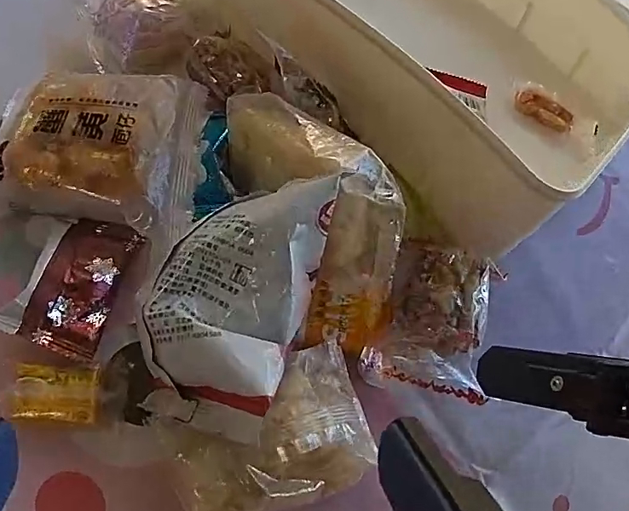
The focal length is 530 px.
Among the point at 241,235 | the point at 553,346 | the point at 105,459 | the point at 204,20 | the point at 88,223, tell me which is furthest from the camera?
the point at 204,20

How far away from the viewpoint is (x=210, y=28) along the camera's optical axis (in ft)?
1.03

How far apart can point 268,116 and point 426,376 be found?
14.1 cm

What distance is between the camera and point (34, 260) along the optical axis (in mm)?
249

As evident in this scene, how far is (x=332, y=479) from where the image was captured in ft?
0.69

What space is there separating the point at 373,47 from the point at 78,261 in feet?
0.59

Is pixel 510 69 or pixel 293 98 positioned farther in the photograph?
pixel 510 69

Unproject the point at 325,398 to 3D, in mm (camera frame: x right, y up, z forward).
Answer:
(6, -59, 213)

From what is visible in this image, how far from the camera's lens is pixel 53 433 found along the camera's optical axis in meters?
0.21

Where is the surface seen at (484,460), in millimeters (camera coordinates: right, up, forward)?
(92, -102, 247)

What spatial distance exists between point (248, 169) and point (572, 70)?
31.9 centimetres

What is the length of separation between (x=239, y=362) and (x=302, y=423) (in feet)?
0.17

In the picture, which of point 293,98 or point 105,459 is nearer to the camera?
point 105,459

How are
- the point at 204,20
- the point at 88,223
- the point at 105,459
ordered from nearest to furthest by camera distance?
the point at 105,459 → the point at 88,223 → the point at 204,20

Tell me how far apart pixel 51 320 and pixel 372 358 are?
0.15 meters

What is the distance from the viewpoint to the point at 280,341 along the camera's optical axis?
0.18 meters

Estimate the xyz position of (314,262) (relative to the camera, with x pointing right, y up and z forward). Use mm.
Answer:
(0, -3, 196)

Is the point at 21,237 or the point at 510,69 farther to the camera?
the point at 510,69

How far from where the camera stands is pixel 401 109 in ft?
0.86

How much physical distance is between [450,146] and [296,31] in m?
0.11

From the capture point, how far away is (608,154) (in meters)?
0.24

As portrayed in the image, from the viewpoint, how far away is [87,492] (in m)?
0.20

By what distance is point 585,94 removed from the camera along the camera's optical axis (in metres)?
0.39
